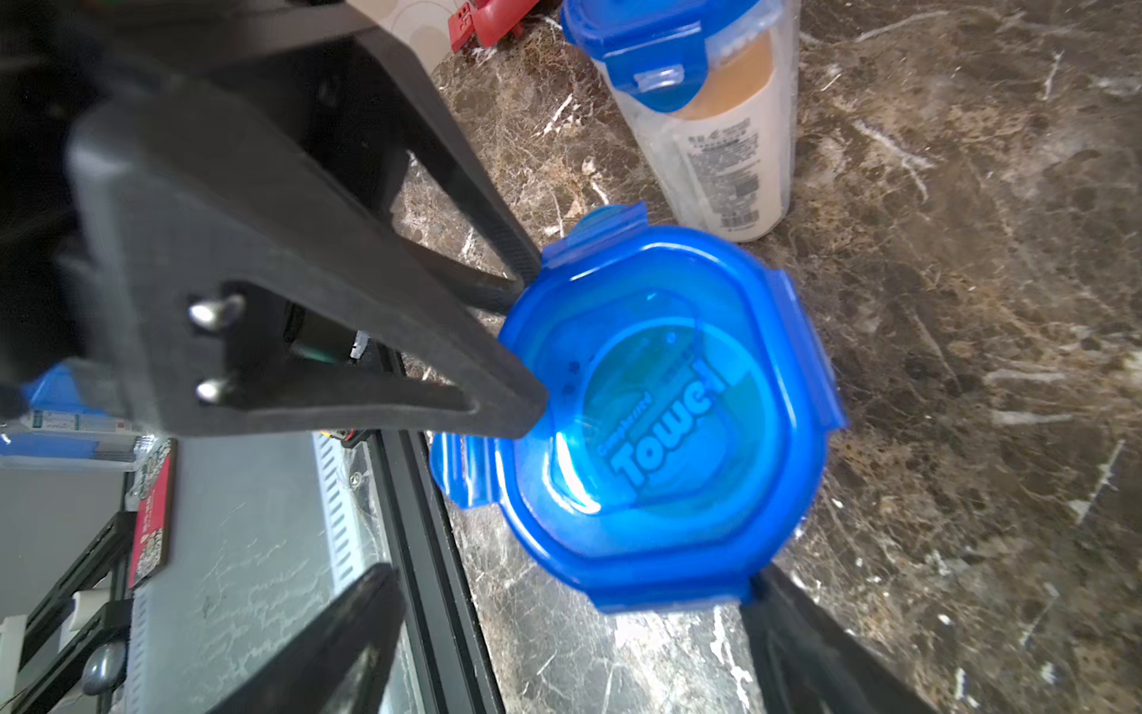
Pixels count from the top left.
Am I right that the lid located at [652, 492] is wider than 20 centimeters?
No.

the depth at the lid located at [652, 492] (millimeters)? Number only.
90

